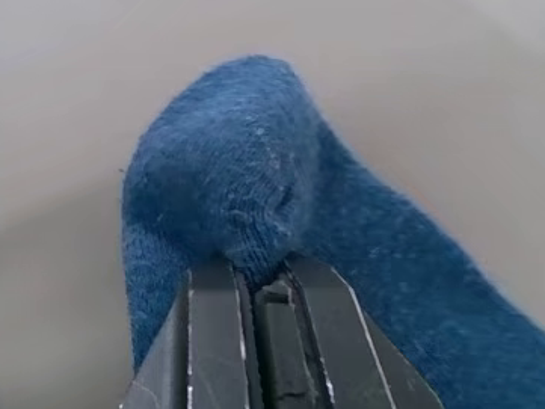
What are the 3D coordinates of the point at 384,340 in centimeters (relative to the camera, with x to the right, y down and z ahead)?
(1.3, 1.6, 7.2)

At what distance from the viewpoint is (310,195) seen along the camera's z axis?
112mm

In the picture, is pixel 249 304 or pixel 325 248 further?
pixel 325 248

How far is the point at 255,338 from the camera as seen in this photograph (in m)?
0.07

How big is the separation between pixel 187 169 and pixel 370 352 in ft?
0.14

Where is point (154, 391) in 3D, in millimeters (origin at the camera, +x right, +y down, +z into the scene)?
(-13, 20, 63)

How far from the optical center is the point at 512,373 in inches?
4.20

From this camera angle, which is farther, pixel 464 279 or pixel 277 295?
pixel 464 279

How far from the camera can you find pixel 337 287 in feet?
0.26

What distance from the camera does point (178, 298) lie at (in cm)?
7.5

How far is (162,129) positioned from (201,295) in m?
0.04

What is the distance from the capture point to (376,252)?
114mm

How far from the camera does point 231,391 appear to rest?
6.2 cm

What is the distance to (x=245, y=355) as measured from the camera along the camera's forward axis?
67 millimetres

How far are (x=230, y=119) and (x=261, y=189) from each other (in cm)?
1.5

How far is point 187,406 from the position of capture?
0.06 m

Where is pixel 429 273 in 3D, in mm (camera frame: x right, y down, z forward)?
(28, 13, 114)

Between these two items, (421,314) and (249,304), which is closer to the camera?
(249,304)

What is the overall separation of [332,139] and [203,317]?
6.2 cm
